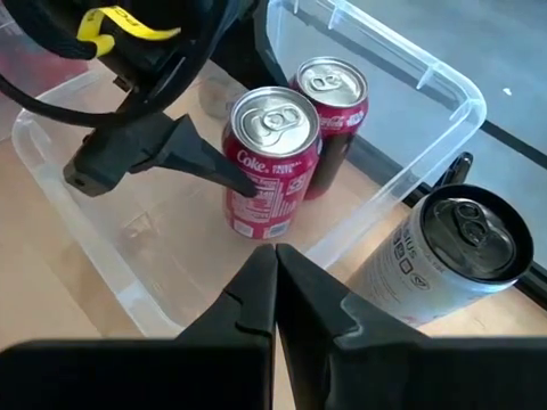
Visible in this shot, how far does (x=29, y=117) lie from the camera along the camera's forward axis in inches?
8.27

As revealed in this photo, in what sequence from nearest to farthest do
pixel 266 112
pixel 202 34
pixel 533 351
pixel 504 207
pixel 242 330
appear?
pixel 533 351
pixel 242 330
pixel 202 34
pixel 504 207
pixel 266 112

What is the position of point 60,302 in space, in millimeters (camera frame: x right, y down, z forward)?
(-182, 83, 298)

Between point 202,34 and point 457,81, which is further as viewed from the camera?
point 457,81

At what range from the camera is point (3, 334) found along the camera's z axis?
0.919 ft

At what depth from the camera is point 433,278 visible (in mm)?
193

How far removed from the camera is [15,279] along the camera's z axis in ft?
0.993

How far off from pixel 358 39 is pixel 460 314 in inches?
9.83

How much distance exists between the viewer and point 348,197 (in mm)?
383

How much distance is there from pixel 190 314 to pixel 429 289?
7.52 inches

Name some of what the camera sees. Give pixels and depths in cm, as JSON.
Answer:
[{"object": "pale can", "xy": [458, 256], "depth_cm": 18.4}]

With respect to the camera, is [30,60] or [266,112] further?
[30,60]

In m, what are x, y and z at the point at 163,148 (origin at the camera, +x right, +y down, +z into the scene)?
(-0.058, -0.029, 0.188)

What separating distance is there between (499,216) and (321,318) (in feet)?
0.554

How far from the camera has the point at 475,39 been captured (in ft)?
6.651

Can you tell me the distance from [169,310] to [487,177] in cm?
157.4

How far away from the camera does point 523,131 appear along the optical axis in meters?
1.707

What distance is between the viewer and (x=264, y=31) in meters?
0.237
